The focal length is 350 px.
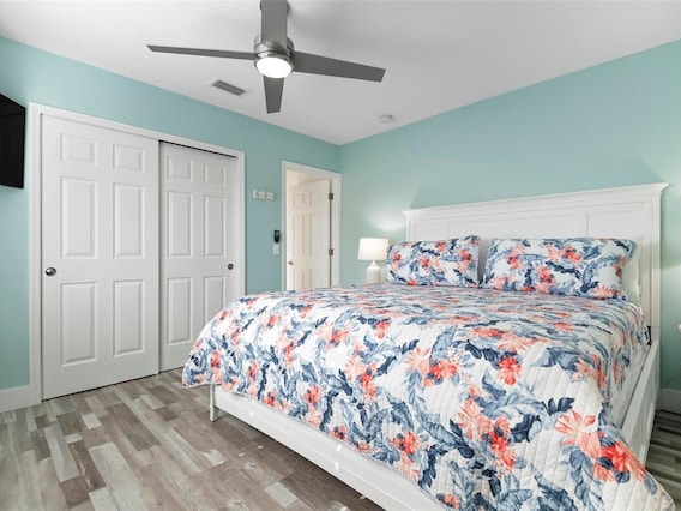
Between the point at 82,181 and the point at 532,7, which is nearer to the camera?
the point at 532,7

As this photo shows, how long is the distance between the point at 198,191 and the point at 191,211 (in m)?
0.21

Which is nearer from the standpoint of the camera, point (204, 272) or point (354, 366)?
point (354, 366)

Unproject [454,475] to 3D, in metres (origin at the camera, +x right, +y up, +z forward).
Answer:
(0.34, -0.65, 1.02)

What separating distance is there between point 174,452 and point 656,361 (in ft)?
9.47

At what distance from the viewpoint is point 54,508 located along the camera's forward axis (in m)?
1.40

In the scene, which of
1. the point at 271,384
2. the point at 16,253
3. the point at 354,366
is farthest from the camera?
the point at 16,253

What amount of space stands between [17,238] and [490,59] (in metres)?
3.51

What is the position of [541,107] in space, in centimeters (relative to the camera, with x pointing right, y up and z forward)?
(167, 123, 289)

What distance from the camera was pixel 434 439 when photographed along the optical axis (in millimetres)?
1079

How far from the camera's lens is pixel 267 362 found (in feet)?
5.57

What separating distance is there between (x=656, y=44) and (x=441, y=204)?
73.8 inches

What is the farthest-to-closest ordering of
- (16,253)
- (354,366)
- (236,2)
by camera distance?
(16,253), (236,2), (354,366)

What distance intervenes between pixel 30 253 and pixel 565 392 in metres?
3.10

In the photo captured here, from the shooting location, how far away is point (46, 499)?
145 cm

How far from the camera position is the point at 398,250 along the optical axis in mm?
3182

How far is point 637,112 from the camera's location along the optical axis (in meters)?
2.46

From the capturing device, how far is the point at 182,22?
7.02ft

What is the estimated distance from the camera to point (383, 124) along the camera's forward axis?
150 inches

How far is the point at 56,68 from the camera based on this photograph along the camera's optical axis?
2.49 meters

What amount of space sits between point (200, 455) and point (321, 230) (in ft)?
10.4

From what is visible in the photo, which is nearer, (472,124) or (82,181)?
(82,181)

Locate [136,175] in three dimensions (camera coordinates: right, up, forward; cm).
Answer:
(-167, 65, 287)
